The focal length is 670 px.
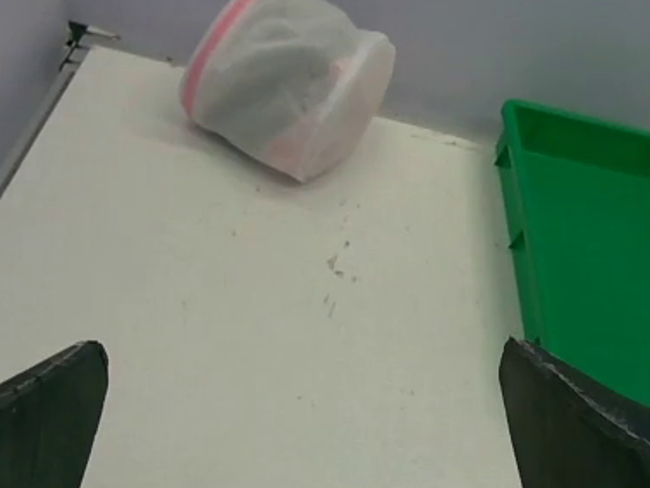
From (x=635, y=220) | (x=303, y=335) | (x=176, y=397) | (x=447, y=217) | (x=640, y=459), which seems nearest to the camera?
(x=640, y=459)

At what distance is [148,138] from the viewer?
67.5 centimetres

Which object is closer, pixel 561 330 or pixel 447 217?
pixel 561 330

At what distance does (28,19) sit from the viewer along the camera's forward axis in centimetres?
67.5

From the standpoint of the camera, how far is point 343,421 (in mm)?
524

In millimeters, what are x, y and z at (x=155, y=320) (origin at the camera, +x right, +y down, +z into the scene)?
(-136, 62, 546)

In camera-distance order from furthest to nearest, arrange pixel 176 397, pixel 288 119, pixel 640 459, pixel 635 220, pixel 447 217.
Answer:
pixel 635 220
pixel 447 217
pixel 288 119
pixel 176 397
pixel 640 459

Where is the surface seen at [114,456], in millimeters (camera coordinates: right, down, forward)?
(-147, 148, 471)

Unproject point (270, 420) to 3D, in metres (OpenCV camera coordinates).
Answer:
(-0.041, 0.134, 0.512)

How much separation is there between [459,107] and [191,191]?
348mm

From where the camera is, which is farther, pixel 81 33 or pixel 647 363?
pixel 81 33

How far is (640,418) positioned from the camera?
9.8 cm

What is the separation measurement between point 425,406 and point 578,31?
444 millimetres

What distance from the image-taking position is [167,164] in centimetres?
65.8

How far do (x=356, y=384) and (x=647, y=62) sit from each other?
49.5cm

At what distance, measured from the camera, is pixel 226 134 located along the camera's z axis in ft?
2.142

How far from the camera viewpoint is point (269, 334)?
0.560 meters

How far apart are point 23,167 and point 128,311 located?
184mm

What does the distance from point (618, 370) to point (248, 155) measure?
405mm

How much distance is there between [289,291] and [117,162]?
0.694ft

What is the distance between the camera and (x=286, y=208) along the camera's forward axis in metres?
0.654

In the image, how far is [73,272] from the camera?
1.832ft

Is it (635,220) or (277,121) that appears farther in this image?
(635,220)
